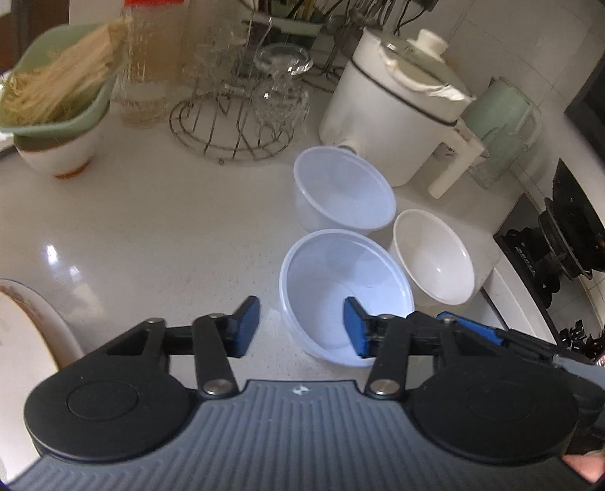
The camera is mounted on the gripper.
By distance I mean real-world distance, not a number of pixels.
the point at column 462, row 147 → the point at column 506, row 144 length	29.2 centimetres
the point at column 462, row 147 depth (from camera)	33.1 centimetres
the point at column 323, row 162 depth (from camera)	31.7 centimetres
farther from camera (the point at column 175, row 211 vs the point at column 506, row 144)	the point at column 506, row 144
the point at column 323, row 162 to the point at column 314, row 222 straight line	8.2 centimetres
direct distance the point at column 272, row 372–the point at column 175, row 211	17.1 centimetres
